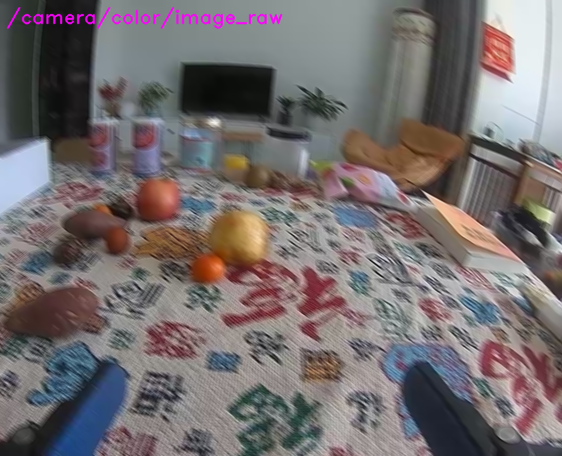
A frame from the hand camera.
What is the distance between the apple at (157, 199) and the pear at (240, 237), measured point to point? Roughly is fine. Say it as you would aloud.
Seventeen centimetres.
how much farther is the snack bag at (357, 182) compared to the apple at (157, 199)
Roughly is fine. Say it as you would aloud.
Nineteen centimetres.
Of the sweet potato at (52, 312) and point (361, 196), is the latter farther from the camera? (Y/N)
Y.
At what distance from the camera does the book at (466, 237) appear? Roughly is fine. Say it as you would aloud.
Forty-five centimetres.
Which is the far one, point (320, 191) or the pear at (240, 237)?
Point (320, 191).
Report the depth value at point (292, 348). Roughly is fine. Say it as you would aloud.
Twenty-five centimetres.
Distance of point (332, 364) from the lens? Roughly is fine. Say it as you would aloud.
Twenty-four centimetres.
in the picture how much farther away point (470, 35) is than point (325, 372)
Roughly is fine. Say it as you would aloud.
One hundred seventy-five centimetres.
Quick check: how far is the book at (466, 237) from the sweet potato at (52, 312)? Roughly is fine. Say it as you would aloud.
Fifty-three centimetres.
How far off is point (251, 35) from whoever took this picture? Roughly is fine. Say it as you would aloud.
Two hundred sixty-eight centimetres.
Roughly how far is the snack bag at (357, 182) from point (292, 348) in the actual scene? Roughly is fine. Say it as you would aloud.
Forty-three centimetres.
